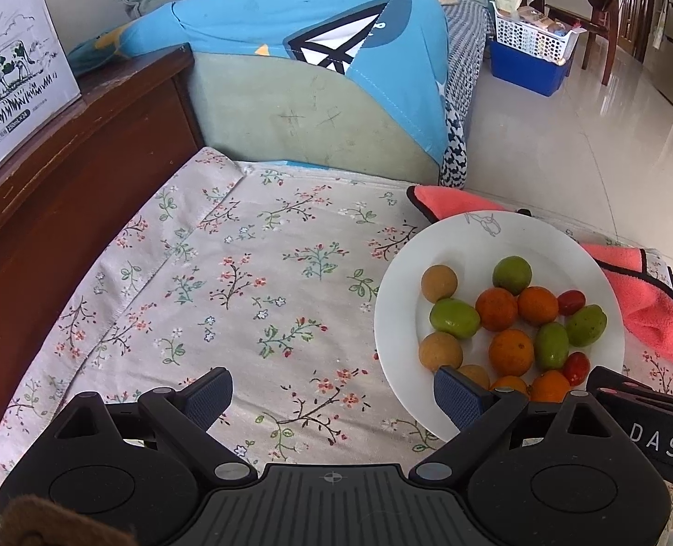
How far is it from the blue cover at x=303, y=4 over to the dark wooden cabinet at x=57, y=190 (millimeters)? Roughly is fine. Answer in a sentence. Answer: I'd say 291 millimeters.
How far is it from the white plate at x=394, y=319 over to point x=85, y=206 (millimeters)? Roughly is fine. Answer in a sentence. Answer: I'd say 313 millimeters.
How far is it from point x=479, y=116 over to point x=141, y=290 (millimeters)? Roughly is fine. Answer in a sentence. Answer: I'd say 1238 millimeters.
How far is it from point x=236, y=285 over to point x=405, y=77 (millimeters)? Roughly is fine. Answer in a sentence. Answer: I'd say 252 millimeters.
How far is it from point x=562, y=276 over to point x=150, y=34 (millimeters)? Roughly is fine. Answer in a sentence. Answer: I'd say 537 millimeters.
Point x=141, y=290 is how far from the camera (millimeters)? Roughly is fine. Tell me briefly. Answer: 313 millimeters from the camera.
